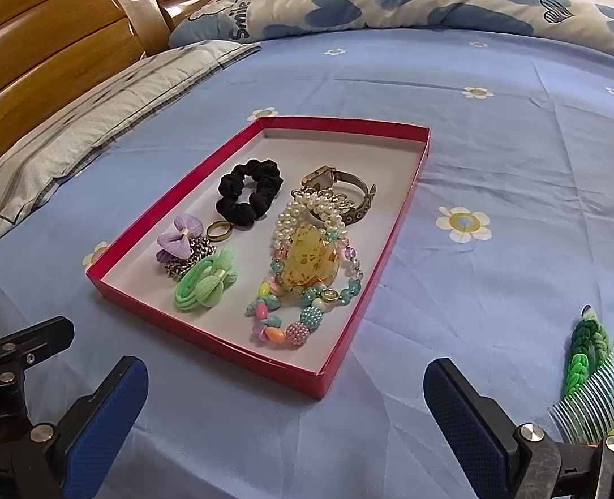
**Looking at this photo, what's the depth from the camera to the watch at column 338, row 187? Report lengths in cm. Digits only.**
31.9

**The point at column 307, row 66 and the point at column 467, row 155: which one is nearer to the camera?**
point at column 467, row 155

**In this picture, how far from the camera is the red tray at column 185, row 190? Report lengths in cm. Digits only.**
33.1

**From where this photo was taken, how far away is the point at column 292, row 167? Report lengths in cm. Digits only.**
35.9

